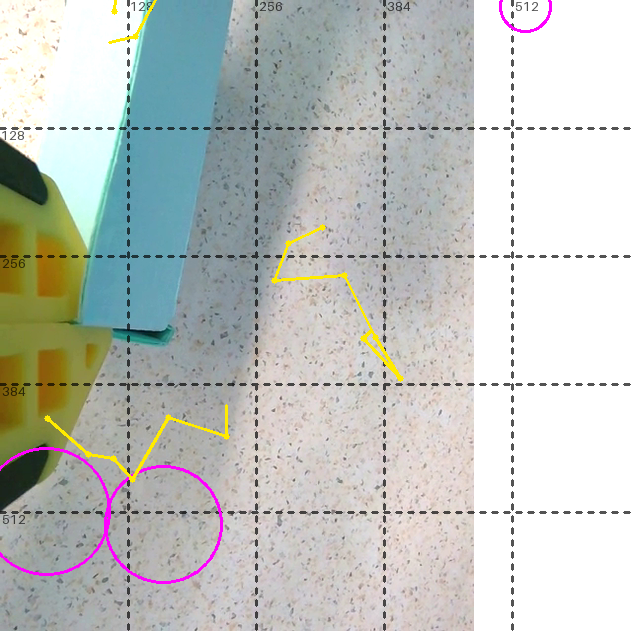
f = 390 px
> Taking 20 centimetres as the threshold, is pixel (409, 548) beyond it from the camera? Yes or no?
yes
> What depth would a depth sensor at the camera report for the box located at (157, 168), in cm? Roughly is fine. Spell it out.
eight centimetres
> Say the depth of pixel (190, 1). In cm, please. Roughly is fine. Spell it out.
eight centimetres
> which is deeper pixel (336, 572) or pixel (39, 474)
pixel (336, 572)
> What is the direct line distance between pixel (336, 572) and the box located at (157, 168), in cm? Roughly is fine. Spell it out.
twenty-seven centimetres
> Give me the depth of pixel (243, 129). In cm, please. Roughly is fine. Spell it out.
twenty-two centimetres
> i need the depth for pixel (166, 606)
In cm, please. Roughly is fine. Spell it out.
twenty-one centimetres
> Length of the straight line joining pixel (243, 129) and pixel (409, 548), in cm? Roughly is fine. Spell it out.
thirty centimetres
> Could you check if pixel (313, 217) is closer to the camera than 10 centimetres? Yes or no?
no
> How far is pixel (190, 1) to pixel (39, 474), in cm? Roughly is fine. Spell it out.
ten centimetres
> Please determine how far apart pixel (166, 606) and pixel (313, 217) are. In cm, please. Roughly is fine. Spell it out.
twenty-four centimetres
